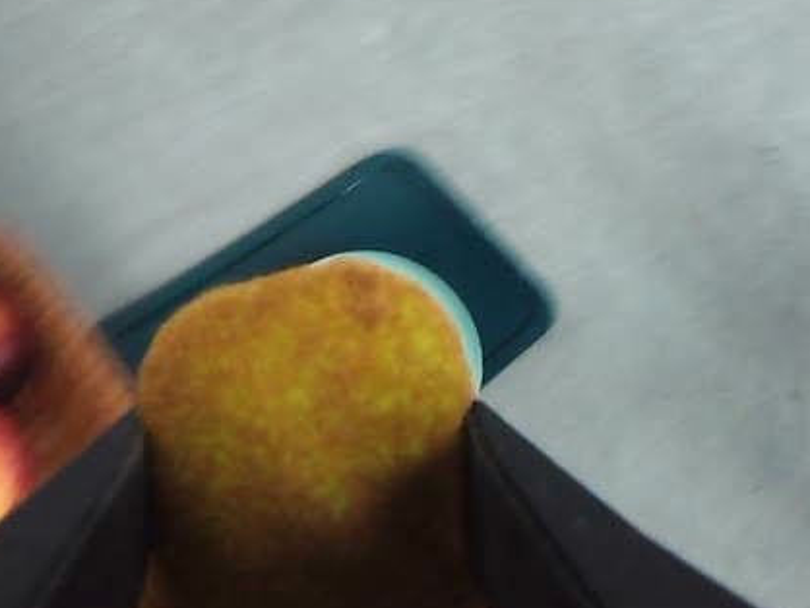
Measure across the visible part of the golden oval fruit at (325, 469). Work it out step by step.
Actual span ~ 3.9 cm
Opposite edges: (154, 469), (460, 469)
Span in pixels = 460 - 154 = 306 px
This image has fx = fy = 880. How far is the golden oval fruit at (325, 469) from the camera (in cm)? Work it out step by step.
Distance = focal length * actual span / span in pixels = 880 * 3.9 / 306 = 11.2 cm
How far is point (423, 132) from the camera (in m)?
0.62
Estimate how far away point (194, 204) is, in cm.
56.5
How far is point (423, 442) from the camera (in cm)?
10.9
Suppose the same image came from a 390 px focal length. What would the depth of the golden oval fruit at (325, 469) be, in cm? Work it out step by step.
Distance = focal length * actual span / span in pixels = 390 * 3.9 / 306 = 5.0 cm
